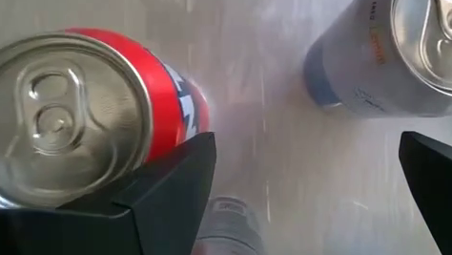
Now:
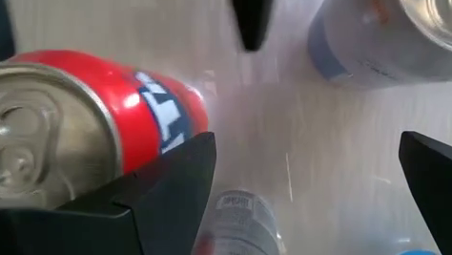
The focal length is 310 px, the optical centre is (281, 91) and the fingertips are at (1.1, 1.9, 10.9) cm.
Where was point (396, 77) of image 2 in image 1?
[386, 110]
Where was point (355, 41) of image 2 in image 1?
[352, 75]
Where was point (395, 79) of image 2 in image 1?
[385, 111]
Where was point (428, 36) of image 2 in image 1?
[419, 78]
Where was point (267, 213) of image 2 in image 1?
[258, 224]
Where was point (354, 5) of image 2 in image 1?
[353, 44]
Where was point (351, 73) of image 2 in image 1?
[341, 101]
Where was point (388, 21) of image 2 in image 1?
[385, 62]
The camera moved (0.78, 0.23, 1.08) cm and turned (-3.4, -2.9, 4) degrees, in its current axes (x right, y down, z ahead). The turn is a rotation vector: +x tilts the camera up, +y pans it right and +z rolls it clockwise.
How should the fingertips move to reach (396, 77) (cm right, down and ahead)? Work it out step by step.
Same point in image 1: (386, 110)
Lens distortion: small
With the camera's turn undone = (386, 110) rotated by (3.4, 2.9, -4) degrees = (404, 84)
Shift in x = 404 - 396 = 8 px, too small to triangulate
Depth by eye ~ 11.8 cm
Right of the camera = (x - centre x) * depth / focal length = (396 - 281) * 11.8 / 310 = 4.4 cm
Down from the camera = (y - centre y) * depth / focal length = (77 - 91) * 11.8 / 310 = -0.5 cm
From the fingertips = (right, down, depth) - fingertips = (4.4, -0.5, 11.8) - (1.1, 1.9, 10.9) = (3.3, -2.4, 0.9) cm
Would the fingertips close on that exact spot? no
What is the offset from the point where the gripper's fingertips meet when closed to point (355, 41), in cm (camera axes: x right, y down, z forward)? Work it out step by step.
Same point in image 1: (352, 75)
Lens distortion: small
With the camera's turn undone = (352, 75) rotated by (3.4, 2.9, -4) degrees = (367, 51)
Shift in x = 367 - 355 = 12 px
Pixels from centre = 367 - 281 = 86 px
Depth = (focal length * move right - pixels from centre * move ahead) / shift = (310 * 0.78 - 86 * 1.08) / 12 = (241.8 - 92.88) / 12 = 148.92 / 12 = 12.4 cm
Right of the camera = (x - centre x) * depth / focal length = (355 - 281) * 12.4 / 310 = 3.0 cm
Down from the camera = (y - centre y) * depth / focal length = (41 - 91) * 12.4 / 310 = -2.0 cm
From the fingertips = (right, down, depth) - fingertips = (3.0, -2.0, 12.4) - (1.1, 1.9, 10.9) = (1.9, -3.9, 1.5) cm
Would the fingertips close on that exact spot? no
